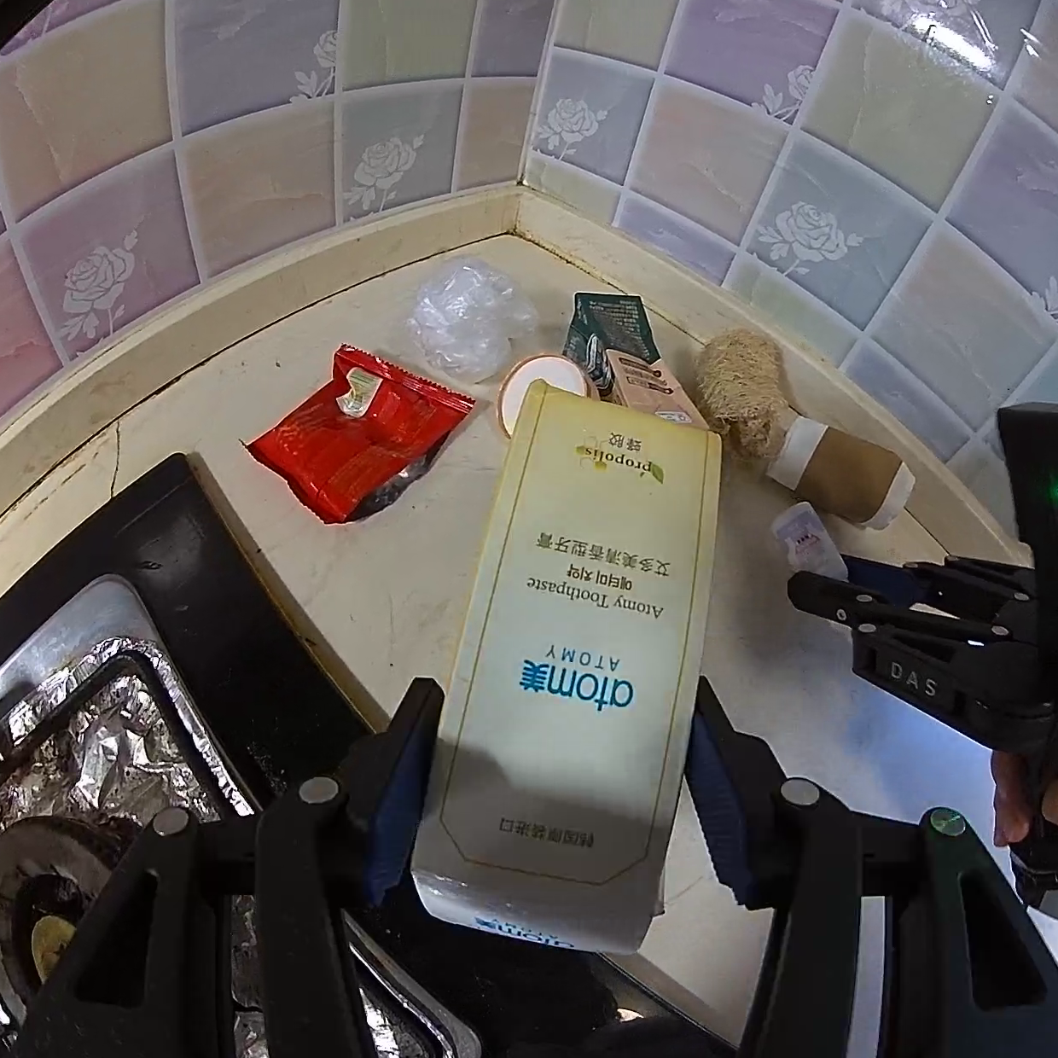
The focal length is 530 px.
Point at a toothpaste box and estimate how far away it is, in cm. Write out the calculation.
Location: (578, 647)
Endpoints: (457, 647), (696, 691)
Apparent size = sqrt((696 - 457)^2 + (691 - 647)^2) = 243 px
True size ≈ 4.9 cm
Depth = focal length * true size / apparent size = 530 * 4.9 / 243 = 10.7 cm
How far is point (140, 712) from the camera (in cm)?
15.2
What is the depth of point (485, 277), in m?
0.245
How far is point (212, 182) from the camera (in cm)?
18.7
